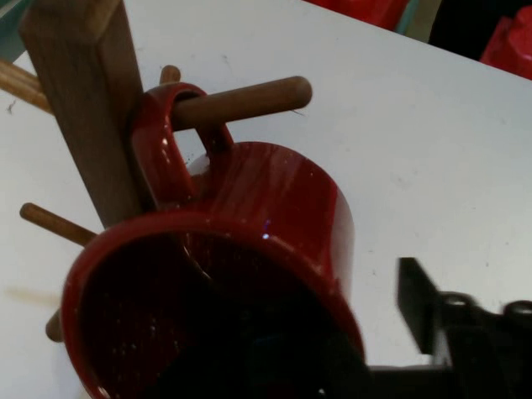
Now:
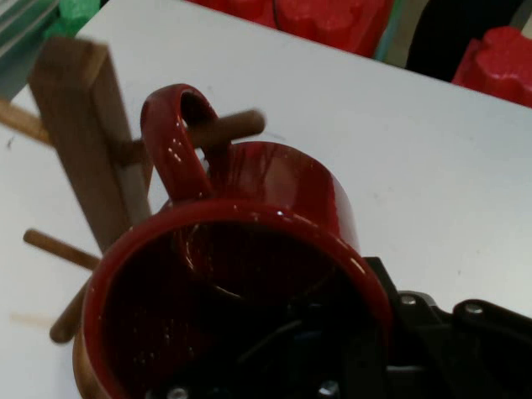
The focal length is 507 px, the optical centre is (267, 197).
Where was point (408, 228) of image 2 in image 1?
[431, 215]
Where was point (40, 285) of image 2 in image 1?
[40, 259]
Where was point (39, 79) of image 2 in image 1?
[36, 29]
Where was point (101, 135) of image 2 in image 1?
[109, 102]
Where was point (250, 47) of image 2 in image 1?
[269, 14]
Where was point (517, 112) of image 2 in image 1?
out of view
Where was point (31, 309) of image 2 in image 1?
[30, 284]
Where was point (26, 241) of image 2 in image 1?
[23, 216]
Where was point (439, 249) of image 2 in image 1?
[464, 239]
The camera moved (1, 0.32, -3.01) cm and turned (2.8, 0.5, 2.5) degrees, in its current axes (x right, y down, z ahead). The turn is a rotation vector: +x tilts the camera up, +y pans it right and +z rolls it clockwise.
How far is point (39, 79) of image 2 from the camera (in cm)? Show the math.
Same point in image 1: (36, 29)
Lens distortion: small
Without the rotation = (36, 29) rotated by (-2.8, -0.5, -2.5) degrees = (27, 66)
Disparity in y = 66 - 79 = -13 px
Pixels from centre = 66 - 197 = -131 px
Depth = (focal length * move down - pixels from centre * move ahead) / disparity = (507 * 0.32 - (-131) * (-3.01)) / (-13) = (162.24 - 394.31) / (-13) = -232.07 / (-13) = 17.9 cm
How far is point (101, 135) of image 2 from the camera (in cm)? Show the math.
Same point in image 1: (109, 102)
Lens distortion: small
Without the rotation = (109, 102) rotated by (-2.8, -0.5, -2.5) degrees = (102, 134)
Disparity in x = 102 - 101 = 1 px, too small to triangulate
Depth by eye: about 18.6 cm
